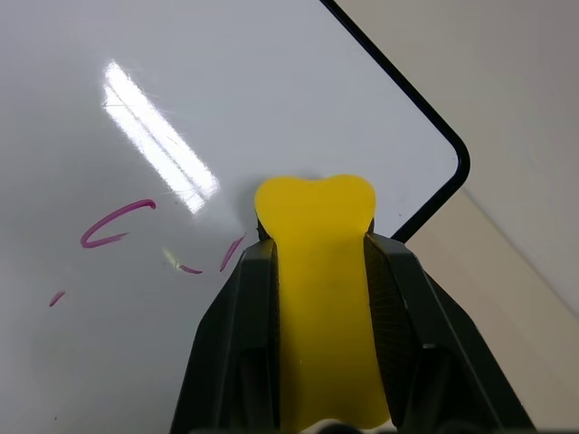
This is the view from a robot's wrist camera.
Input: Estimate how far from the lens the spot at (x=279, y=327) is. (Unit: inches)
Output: Approx. 3.3 in.
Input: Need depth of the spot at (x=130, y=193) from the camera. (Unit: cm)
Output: Approx. 11.0 cm.
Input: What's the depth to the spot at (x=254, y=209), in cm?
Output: Approx. 11.4 cm.
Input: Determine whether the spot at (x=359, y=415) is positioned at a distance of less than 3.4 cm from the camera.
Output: No.
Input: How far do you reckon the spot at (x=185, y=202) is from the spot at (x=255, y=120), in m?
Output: Approx. 0.036 m.
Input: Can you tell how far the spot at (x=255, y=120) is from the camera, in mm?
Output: Approx. 120 mm.
